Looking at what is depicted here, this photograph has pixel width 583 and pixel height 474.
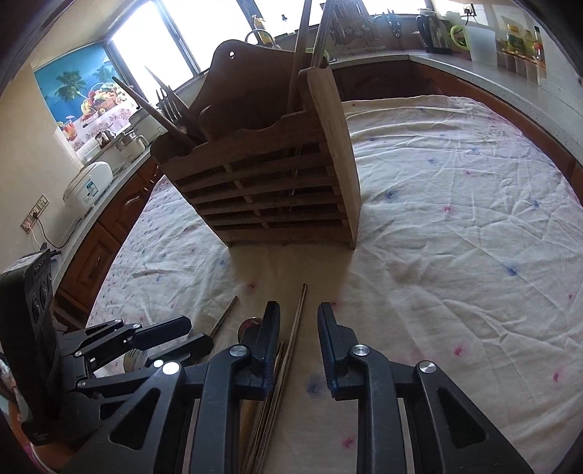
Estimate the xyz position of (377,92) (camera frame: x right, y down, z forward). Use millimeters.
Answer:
(380, -742, 811)

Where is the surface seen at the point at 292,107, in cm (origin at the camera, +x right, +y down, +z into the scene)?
(-0.3, -10.0, 13.5)

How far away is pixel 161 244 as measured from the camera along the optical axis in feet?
0.98

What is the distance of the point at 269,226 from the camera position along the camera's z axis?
0.19 m

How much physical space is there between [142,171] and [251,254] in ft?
3.84

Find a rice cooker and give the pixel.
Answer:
[89,184]

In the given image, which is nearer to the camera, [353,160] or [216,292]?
[353,160]

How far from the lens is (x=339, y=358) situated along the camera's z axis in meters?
0.08

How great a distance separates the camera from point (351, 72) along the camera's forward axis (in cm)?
76.0

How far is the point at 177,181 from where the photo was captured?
0.558ft

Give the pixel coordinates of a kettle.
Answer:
(433, 32)

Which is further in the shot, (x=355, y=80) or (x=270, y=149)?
(x=355, y=80)

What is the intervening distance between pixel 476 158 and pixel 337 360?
27.5 cm

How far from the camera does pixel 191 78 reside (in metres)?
1.33

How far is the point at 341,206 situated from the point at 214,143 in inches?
3.75

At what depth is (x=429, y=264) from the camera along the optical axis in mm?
145

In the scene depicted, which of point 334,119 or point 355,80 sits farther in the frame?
point 355,80

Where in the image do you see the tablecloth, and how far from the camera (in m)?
[455, 226], 0.153 m

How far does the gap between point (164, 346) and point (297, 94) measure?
0.24 m

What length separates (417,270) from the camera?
0.15 m
